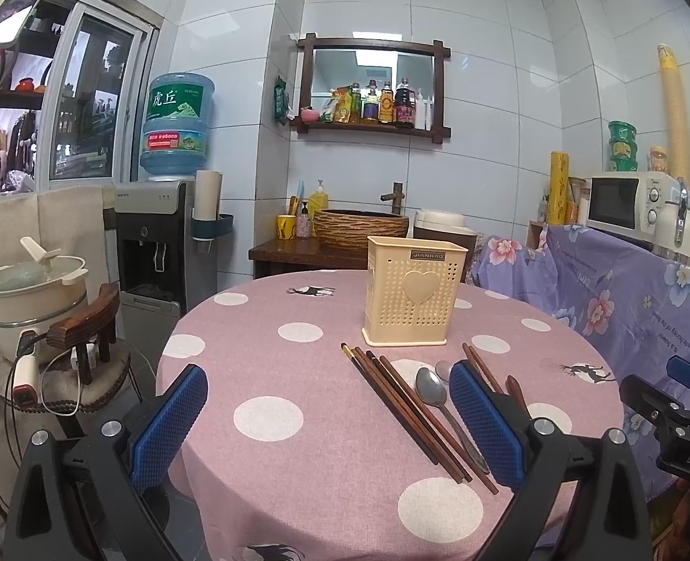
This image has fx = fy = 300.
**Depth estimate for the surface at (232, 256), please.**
114.9 cm

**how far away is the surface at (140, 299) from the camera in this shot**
92.2 cm

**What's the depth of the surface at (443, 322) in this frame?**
44.8 cm

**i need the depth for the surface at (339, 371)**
37.0 cm

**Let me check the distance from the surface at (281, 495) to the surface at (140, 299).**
102.1 cm

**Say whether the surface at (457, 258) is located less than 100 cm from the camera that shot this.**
Yes

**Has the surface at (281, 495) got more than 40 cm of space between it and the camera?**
No

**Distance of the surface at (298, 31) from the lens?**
118.0 cm

